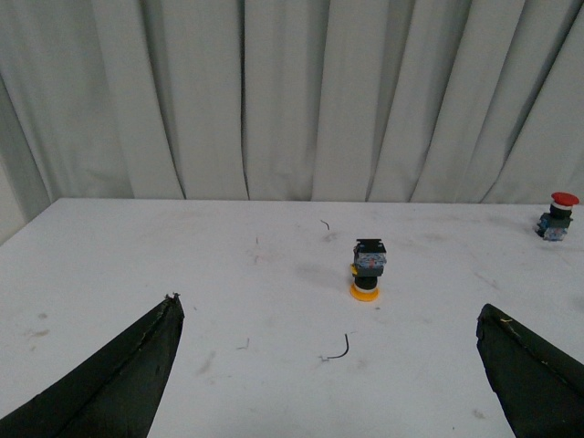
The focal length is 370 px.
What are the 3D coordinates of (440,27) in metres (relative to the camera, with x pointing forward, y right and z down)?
(0.513, 0.211, -0.279)

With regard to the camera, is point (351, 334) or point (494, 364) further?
point (351, 334)

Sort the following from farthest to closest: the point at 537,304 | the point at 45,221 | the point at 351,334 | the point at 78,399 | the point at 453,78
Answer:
the point at 45,221 → the point at 453,78 → the point at 537,304 → the point at 351,334 → the point at 78,399

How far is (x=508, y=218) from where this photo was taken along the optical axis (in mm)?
658

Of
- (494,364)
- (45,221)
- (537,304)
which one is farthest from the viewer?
(45,221)

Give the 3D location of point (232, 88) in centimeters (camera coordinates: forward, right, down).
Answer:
(56.3, -9.3, -20.9)

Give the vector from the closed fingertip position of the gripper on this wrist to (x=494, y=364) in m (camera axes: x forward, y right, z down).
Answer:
(-0.010, 0.043, 0.015)

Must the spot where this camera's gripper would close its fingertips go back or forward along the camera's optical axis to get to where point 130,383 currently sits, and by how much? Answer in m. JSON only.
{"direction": "back", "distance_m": 0.028}

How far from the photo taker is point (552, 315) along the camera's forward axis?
455 mm

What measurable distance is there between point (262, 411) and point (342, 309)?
0.534ft

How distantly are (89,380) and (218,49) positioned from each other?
54.7 cm

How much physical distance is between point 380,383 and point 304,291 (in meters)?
0.155

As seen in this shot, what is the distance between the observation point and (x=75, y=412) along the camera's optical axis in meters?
0.060

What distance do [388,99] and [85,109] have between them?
0.492 metres

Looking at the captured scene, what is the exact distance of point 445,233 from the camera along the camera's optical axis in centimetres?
61.4

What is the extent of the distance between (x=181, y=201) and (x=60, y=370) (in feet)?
1.227

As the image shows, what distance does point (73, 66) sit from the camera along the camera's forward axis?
0.552 metres

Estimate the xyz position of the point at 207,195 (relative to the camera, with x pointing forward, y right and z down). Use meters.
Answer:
(0.683, -0.159, -0.053)

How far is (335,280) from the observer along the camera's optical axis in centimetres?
50.5

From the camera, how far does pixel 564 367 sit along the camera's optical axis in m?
0.075

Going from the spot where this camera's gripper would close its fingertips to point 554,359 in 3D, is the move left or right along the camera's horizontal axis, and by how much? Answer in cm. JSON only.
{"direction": "right", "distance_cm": 4.7}

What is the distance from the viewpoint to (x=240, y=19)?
51.2 cm

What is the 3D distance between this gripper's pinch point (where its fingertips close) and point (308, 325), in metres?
0.345

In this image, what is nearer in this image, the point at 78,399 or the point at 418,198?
the point at 78,399

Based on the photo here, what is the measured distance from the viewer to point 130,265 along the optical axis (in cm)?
52.5

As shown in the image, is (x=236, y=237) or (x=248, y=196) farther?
(x=248, y=196)

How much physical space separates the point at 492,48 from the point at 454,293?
35.3cm
